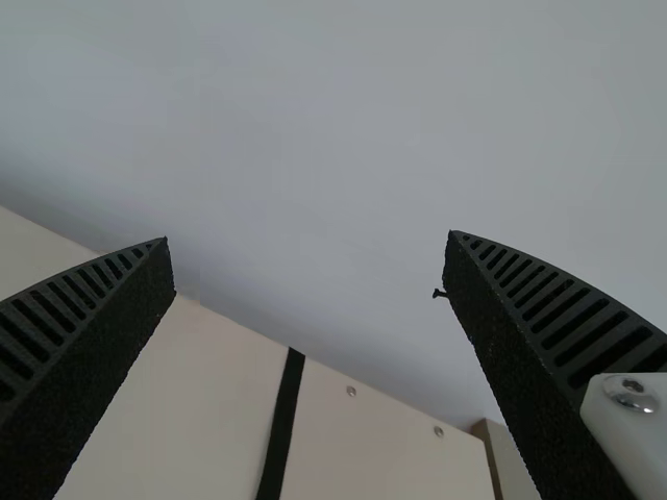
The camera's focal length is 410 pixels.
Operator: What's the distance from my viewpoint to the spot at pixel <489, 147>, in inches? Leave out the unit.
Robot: 15.7
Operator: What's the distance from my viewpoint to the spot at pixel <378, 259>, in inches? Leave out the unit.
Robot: 18.9
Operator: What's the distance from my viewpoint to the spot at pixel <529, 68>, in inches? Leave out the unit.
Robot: 14.0
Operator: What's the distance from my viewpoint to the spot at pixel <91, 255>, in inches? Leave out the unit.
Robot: 17.4
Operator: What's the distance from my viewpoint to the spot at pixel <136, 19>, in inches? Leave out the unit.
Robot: 14.1
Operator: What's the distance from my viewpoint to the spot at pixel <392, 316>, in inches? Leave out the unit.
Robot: 20.7
